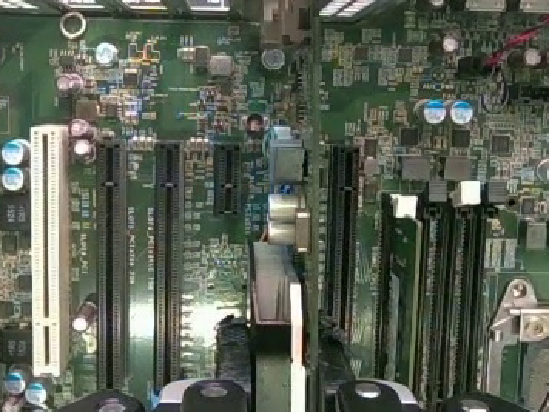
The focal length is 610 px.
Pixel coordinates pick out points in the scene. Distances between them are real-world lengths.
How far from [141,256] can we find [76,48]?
7.7 centimetres

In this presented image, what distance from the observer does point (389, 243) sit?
22.1 centimetres

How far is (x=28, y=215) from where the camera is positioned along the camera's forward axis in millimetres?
210

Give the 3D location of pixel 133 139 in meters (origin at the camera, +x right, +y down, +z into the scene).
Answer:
(-0.050, -0.023, 0.211)

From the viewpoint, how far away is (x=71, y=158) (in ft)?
0.69

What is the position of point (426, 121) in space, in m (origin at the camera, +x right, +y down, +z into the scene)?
(0.054, -0.030, 0.217)

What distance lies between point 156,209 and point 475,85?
4.79 inches

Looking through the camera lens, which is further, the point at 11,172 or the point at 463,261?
the point at 463,261

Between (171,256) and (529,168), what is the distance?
13.3cm

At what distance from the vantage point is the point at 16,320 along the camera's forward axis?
0.718 ft

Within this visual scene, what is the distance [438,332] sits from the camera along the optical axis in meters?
0.23

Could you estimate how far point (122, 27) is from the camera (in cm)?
20.4

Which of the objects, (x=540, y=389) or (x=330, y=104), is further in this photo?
(x=540, y=389)

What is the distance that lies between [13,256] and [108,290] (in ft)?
0.12

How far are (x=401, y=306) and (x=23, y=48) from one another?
0.16m

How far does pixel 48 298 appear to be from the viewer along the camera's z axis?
0.21m

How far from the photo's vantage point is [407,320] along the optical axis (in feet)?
0.68

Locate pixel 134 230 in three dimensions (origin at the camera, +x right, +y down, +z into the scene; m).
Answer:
(-0.050, 0.009, 0.217)

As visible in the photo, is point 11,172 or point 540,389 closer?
point 11,172

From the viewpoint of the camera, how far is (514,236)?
227mm

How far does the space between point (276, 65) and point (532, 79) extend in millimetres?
91
